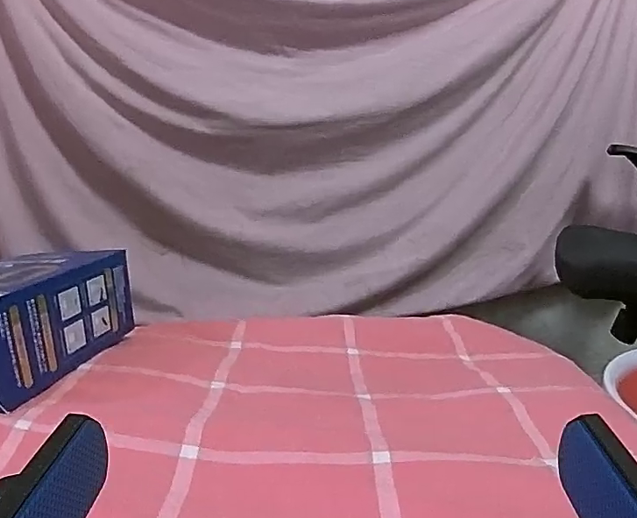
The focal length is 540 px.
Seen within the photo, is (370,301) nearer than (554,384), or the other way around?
(554,384)

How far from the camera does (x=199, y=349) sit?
43.6 centimetres

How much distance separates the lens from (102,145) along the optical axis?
1.098 m

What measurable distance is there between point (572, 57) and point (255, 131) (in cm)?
79.7

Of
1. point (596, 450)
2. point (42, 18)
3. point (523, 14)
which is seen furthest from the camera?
point (523, 14)

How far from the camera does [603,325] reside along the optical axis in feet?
4.462

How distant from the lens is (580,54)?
1154 millimetres

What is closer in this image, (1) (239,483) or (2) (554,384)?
(1) (239,483)

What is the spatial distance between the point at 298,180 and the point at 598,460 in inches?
44.21

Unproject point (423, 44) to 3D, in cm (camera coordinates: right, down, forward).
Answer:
(24.0, -49.4, 114.9)

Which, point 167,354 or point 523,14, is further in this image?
point 523,14

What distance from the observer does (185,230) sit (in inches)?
45.76

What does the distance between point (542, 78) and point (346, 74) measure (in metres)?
0.483

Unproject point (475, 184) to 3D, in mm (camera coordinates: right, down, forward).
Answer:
(366, -175, 1210)

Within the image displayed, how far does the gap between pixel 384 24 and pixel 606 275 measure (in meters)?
0.734

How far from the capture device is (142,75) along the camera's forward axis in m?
1.085

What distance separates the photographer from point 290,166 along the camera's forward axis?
117.9cm

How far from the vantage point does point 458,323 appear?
535mm

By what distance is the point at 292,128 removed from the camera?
114.6 cm

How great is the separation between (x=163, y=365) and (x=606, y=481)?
353mm

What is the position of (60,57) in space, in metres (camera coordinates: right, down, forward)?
(-0.582, -0.455, 1.052)

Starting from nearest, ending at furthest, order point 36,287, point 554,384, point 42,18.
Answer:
point 36,287, point 554,384, point 42,18

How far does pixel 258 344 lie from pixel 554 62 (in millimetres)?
1096
